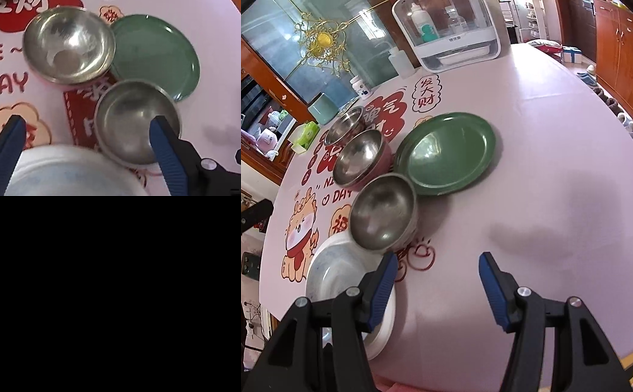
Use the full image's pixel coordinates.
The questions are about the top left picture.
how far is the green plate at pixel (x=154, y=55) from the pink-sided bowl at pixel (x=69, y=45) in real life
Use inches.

6.0 in

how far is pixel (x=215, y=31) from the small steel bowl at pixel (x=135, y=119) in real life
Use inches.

13.1 in

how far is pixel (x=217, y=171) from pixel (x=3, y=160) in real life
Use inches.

3.5 in

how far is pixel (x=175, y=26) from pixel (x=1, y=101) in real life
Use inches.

14.2 in

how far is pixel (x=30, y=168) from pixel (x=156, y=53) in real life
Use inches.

10.7 in

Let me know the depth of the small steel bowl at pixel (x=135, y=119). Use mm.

288 mm

